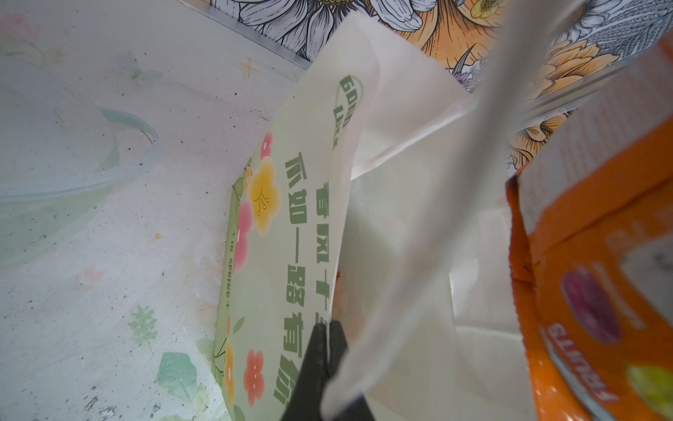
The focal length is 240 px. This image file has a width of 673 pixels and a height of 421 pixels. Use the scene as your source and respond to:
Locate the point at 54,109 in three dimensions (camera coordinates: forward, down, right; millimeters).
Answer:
(238, -88, -276)

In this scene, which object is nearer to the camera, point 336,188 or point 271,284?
point 336,188

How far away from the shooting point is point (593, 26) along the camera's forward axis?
41.0 centimetres

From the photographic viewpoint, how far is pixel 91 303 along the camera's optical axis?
0.731 ft

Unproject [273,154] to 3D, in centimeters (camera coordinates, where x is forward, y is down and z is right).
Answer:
(15.2, -2.9, -3.5)

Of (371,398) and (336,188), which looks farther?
(371,398)

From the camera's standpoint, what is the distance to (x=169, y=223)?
0.890 ft

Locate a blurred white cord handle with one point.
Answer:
(437, 226)

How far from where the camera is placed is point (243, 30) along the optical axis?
400mm

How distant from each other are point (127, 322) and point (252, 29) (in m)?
0.437

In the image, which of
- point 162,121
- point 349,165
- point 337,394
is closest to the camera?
point 337,394

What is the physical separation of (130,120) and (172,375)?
265 millimetres

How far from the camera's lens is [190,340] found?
0.259 meters

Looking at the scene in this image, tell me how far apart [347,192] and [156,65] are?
0.345 meters

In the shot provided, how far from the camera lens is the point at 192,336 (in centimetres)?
26.1

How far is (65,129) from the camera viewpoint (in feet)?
0.785

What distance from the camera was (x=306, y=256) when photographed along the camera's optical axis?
0.109 m

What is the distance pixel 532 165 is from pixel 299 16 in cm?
42.7
